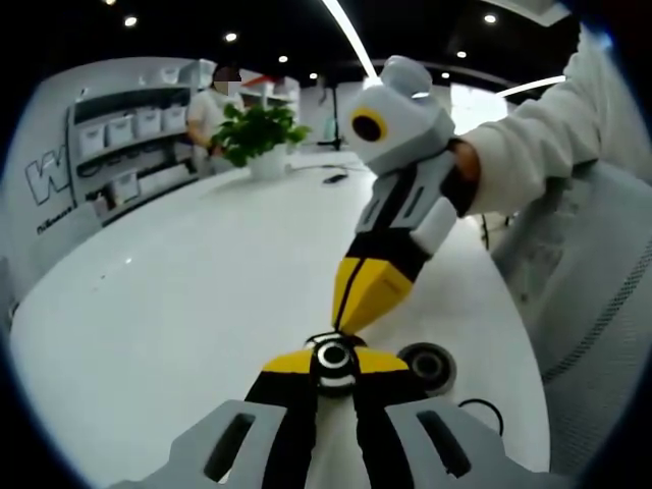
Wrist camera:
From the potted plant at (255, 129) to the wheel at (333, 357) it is 71 centimeters.
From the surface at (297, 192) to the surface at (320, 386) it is 49 centimeters.
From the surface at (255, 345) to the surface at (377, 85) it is 21 centimeters.
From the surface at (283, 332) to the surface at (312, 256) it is 12 centimeters.
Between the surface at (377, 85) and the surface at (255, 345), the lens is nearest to the surface at (377, 85).
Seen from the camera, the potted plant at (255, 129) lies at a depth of 61 centimeters.
